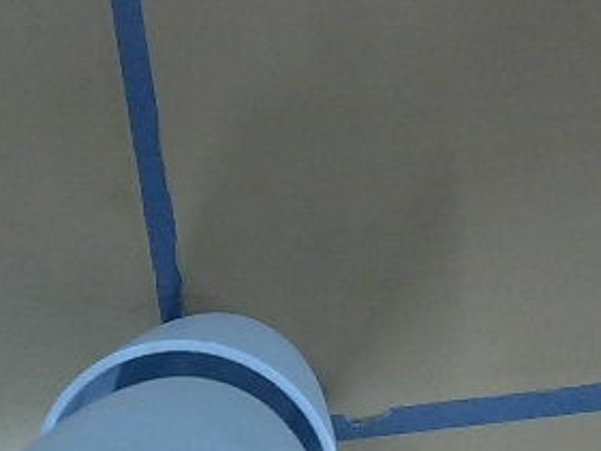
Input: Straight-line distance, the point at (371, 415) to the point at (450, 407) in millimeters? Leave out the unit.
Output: 28
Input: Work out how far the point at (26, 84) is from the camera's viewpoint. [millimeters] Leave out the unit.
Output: 339
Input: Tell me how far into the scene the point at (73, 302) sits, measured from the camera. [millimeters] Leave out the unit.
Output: 344
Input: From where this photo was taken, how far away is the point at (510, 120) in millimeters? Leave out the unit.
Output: 332
